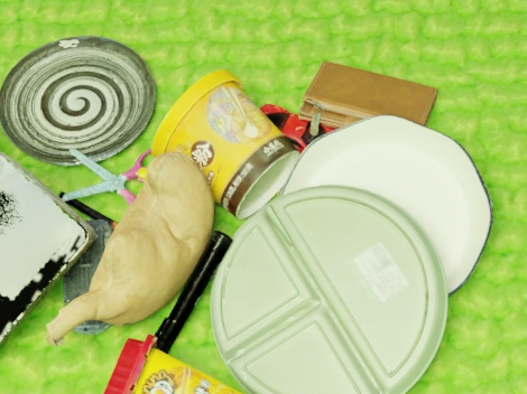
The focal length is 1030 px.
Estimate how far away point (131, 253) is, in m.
0.94
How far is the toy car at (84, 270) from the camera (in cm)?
104.1
